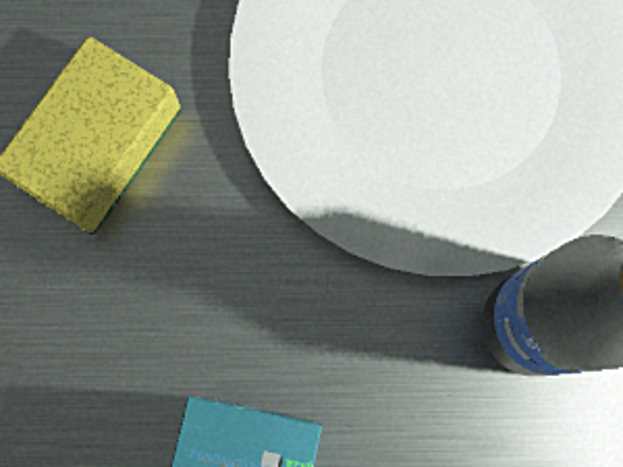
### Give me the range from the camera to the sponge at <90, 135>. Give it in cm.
approx. 55.7 cm

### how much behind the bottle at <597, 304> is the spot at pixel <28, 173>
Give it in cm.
approx. 15.4 cm

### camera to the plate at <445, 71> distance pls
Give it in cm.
approx. 60.2 cm

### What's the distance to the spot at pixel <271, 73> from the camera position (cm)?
approx. 59.0 cm

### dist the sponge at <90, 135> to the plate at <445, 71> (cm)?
approx. 21.3 cm

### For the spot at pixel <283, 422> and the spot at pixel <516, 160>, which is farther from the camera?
the spot at pixel <516, 160>

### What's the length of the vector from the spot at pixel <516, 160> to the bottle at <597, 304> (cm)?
approx. 20.6 cm

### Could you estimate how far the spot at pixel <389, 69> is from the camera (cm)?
approx. 60.2 cm

